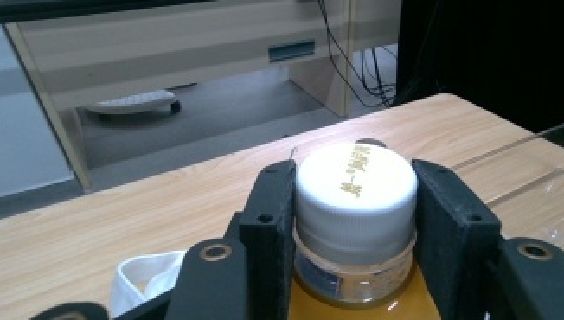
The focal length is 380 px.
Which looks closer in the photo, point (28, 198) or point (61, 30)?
point (61, 30)

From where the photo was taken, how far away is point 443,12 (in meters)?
1.34

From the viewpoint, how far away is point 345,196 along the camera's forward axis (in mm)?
85

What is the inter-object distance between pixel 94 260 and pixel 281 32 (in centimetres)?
130.2

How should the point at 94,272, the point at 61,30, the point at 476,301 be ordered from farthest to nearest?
1. the point at 61,30
2. the point at 94,272
3. the point at 476,301

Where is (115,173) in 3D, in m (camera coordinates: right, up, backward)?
(-0.656, -0.056, -1.548)

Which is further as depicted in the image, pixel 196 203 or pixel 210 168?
pixel 210 168

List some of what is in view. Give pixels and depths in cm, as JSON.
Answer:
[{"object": "white cap", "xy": [355, 189], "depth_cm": 8.7}]

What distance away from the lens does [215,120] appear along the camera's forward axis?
1.89 meters

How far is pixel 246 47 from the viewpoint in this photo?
59.19 inches

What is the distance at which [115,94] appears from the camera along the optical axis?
4.583 feet

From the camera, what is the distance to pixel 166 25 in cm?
134.9

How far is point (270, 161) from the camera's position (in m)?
0.53

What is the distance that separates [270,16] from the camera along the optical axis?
1.47 metres

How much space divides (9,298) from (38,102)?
1.10 meters

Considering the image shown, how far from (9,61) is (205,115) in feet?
2.82

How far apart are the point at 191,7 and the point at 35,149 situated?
71.3 centimetres

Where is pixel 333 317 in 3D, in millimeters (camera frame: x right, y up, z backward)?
(12, -38, -88)
